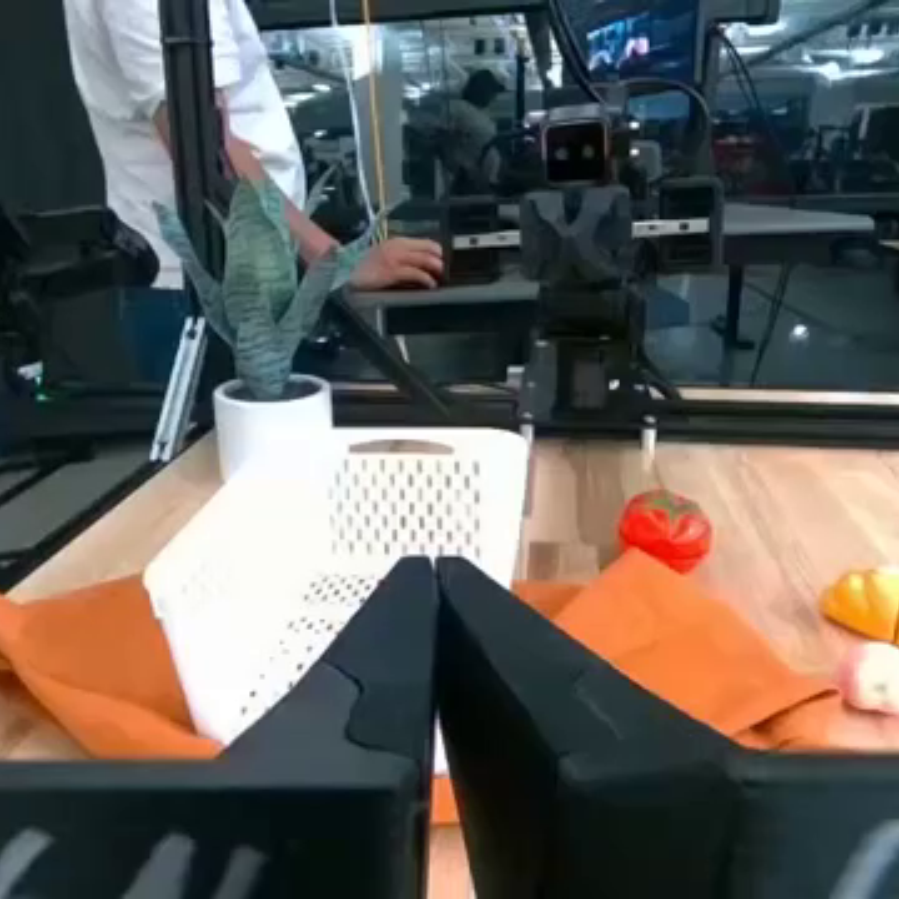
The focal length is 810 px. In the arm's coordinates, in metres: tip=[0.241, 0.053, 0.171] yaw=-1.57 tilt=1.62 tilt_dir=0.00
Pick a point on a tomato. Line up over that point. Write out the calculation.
Tomato: at (663, 528)
Going straight down, the gripper lands: below the picture
Error right in the picture ≈ 0.159 m
Error up in the picture ≈ 0.341 m
Picture right, in the arm's axes = (cos(yaw), sin(yaw)) = (cos(-1.57), sin(-1.57)) = (0.001, -1.000)
Picture up, in the arm's axes = (-sin(yaw), cos(yaw)) = (1.000, 0.001)
Move = error right × picture right + error up × picture up = 0.159 × (0.001, -1.000) + 0.341 × (1.000, 0.001) = (0.341, -0.159) m
Target = tip + move = (0.241, 0.053) + (0.341, -0.159) = (0.582, -0.106) m
Length of the move = √(0.341² + (-0.159)²) = 0.376 m
Lined up to begin with (within 0.02 m)? 0.376 ≥ 0.02, so no
